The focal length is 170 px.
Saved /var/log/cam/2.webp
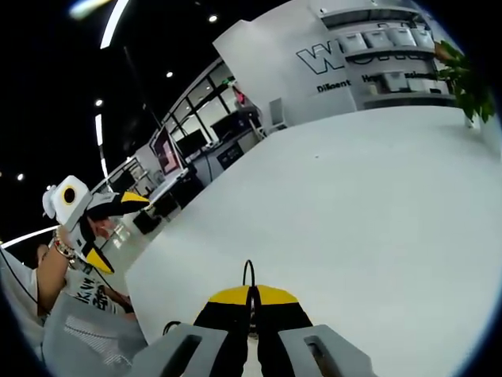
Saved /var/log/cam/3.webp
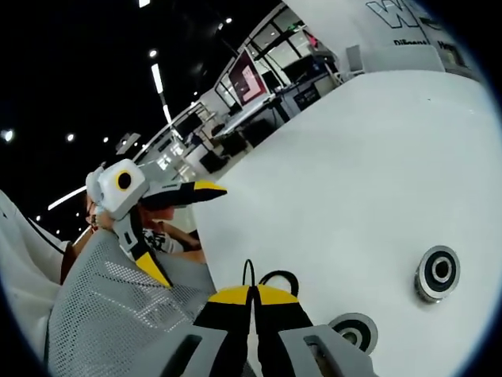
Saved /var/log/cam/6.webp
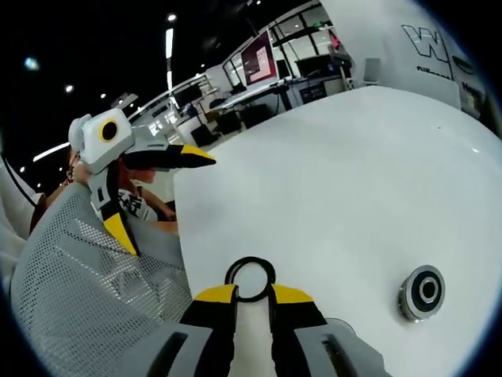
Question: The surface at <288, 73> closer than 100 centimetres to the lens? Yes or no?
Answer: no

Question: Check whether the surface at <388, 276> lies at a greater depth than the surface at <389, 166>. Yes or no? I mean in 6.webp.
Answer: no

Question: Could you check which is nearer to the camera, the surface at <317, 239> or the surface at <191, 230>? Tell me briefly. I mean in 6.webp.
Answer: The surface at <317, 239> is nearer the lens.

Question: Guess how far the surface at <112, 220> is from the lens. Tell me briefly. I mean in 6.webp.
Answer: Its depth is about 14 centimetres.

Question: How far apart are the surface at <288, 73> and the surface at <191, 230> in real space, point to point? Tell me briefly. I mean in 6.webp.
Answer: Around 299 centimetres.

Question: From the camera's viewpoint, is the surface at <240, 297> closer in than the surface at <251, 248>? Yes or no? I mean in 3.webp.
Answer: yes

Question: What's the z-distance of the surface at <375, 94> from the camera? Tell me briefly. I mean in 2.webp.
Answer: 129 centimetres or so.

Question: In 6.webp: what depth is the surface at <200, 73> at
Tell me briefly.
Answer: 424 centimetres.

